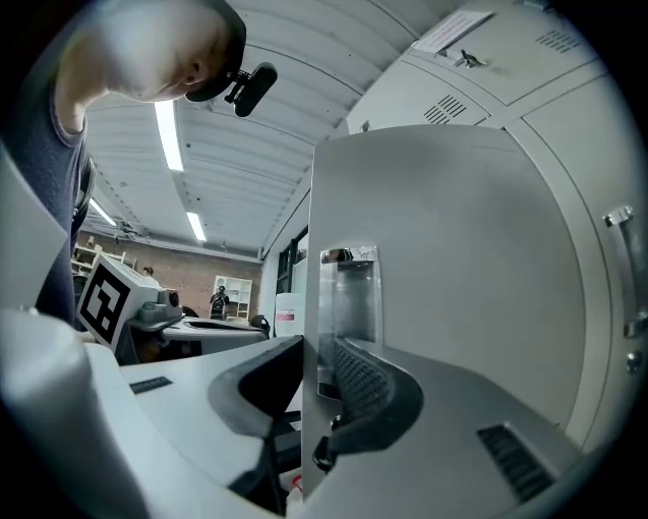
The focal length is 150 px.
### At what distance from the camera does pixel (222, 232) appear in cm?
The distance from the camera to pixel (222, 232) is 328.8 centimeters.

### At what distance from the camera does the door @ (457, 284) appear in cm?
The distance from the camera to the door @ (457, 284) is 8.8 centimeters.

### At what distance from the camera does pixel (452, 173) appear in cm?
The distance from the camera to pixel (452, 173) is 10.4 centimeters.

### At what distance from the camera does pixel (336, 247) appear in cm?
The distance from the camera to pixel (336, 247) is 11.6 centimeters.

